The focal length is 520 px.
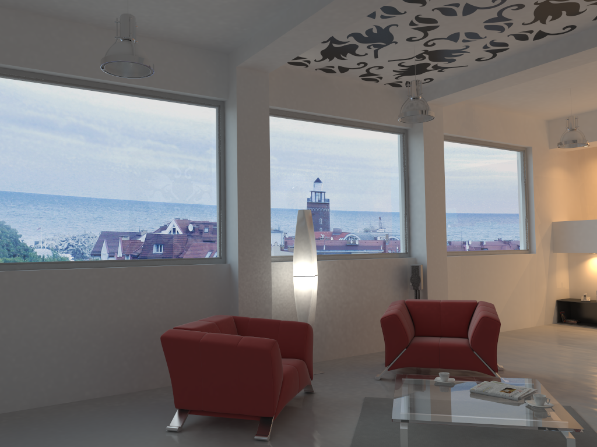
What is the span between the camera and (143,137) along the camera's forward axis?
5.26m

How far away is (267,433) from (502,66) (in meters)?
4.79

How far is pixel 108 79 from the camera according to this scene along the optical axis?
4975mm

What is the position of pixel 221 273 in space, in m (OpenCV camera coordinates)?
(-0.82, 0.53, 5.52)

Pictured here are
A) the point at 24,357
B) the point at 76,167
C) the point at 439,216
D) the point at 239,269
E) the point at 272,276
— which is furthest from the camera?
the point at 439,216

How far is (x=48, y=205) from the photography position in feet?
15.6

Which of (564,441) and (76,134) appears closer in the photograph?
(564,441)

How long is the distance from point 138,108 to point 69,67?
2.41ft

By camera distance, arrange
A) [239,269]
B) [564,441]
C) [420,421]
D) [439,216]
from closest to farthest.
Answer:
[420,421]
[564,441]
[239,269]
[439,216]

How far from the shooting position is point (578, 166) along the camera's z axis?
31.0 ft

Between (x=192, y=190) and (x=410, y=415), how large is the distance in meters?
3.30

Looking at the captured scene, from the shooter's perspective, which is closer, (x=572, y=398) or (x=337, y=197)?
(x=572, y=398)

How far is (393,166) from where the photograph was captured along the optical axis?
7134mm

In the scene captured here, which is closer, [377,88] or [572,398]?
[572,398]

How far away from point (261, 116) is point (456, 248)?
3.82 meters

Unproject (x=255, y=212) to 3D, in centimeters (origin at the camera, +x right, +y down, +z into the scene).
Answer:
(-47, -12, 555)

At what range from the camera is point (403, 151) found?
723cm

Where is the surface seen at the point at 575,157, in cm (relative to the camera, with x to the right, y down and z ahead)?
(504, -120, 941)

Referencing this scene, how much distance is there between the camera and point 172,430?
3.86 m

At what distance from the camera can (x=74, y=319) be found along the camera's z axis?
4.71m

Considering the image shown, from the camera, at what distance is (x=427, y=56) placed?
584cm

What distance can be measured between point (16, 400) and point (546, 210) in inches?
322

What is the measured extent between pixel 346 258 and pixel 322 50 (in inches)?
99.6
